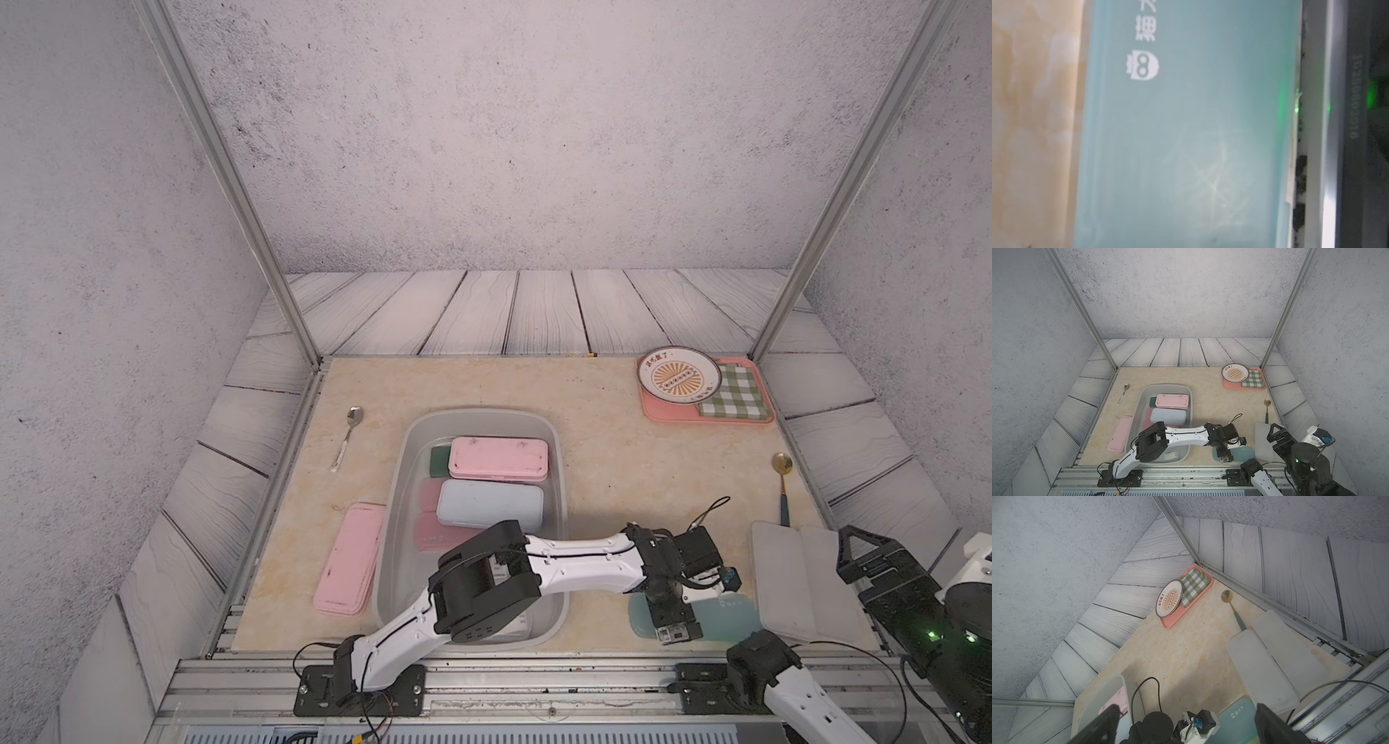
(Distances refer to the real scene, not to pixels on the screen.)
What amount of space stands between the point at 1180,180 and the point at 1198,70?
4.2 cm

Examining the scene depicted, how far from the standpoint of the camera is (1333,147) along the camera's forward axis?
10.8 cm

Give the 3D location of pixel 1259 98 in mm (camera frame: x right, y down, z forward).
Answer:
(28, -9, 108)

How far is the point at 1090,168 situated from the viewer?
87mm

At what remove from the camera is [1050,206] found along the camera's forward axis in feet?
0.27

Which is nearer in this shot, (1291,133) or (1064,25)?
(1064,25)

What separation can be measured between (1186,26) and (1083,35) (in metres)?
0.04

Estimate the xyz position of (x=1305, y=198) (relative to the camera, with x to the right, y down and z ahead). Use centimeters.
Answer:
(4.8, 3.0, 11.1)

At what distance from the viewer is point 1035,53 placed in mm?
86

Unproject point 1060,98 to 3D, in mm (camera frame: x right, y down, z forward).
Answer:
(-49, -9, 87)

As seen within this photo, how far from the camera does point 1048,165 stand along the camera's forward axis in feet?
0.28

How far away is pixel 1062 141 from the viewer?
3.37 inches

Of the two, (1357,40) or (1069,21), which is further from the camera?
(1357,40)

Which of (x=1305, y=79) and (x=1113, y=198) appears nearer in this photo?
(x=1113, y=198)

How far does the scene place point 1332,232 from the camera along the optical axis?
10.6cm

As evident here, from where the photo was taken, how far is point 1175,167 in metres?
0.09

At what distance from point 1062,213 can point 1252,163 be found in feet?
0.25

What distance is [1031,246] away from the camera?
0.08 meters

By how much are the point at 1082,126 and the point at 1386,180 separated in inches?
4.80

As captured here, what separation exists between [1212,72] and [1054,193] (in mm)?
75

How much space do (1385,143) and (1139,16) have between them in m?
0.11
